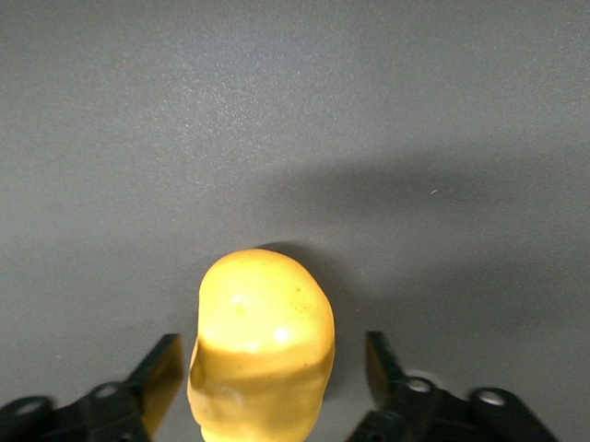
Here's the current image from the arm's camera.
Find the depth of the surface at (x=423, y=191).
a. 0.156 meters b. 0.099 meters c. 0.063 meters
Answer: a
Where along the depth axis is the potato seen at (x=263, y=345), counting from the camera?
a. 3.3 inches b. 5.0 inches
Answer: b
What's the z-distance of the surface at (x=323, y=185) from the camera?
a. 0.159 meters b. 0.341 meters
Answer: a
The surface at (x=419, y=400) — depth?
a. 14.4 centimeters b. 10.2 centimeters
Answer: b
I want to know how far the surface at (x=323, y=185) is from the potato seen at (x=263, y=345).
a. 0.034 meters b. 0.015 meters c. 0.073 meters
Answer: c
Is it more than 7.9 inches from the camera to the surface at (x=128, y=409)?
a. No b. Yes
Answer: a
